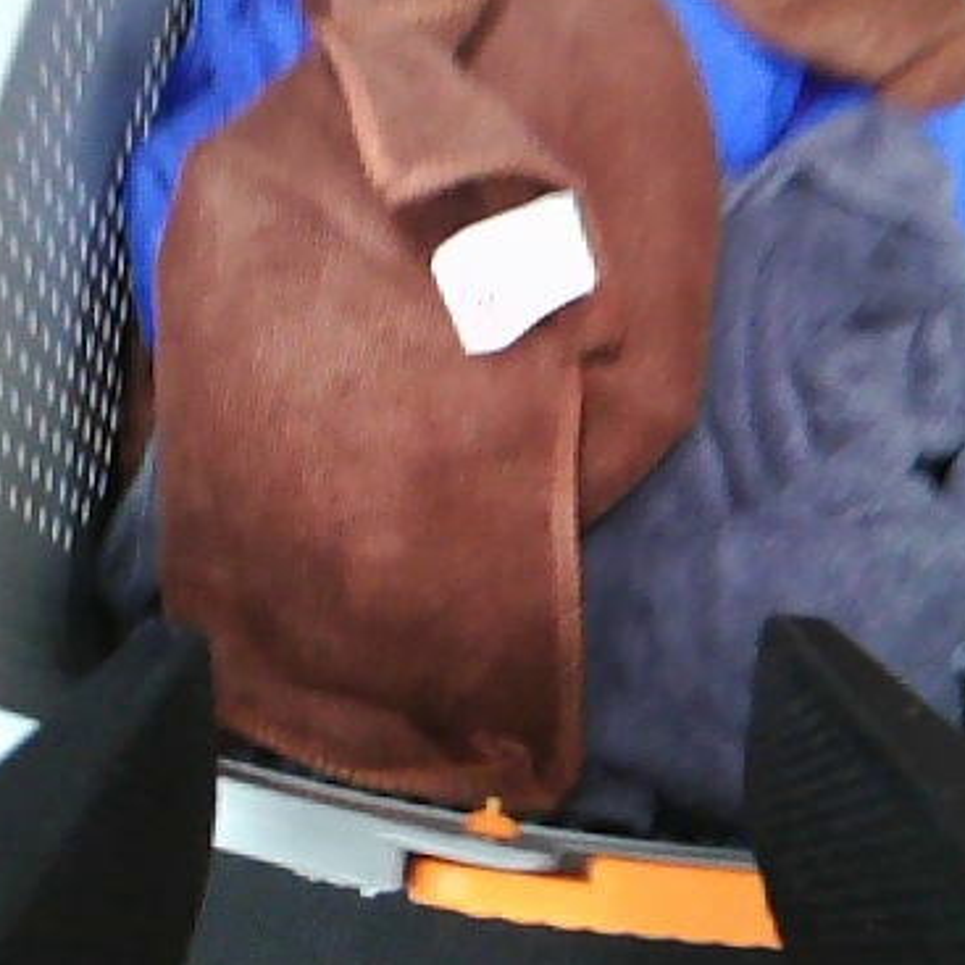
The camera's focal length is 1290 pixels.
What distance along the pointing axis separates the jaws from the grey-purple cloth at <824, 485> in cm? Roughly 18.6 centimeters ahead of the tips.
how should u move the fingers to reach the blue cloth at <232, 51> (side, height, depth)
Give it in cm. You'd move 6.6 centimeters to the left, 2.6 centimeters up and 28.3 centimeters forward.
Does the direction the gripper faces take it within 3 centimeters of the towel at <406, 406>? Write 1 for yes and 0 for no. 0
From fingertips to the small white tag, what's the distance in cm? Close to 17.8 centimeters.
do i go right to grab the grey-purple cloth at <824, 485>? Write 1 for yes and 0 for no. 1
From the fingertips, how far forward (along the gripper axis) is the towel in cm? 17.8 centimeters or so.
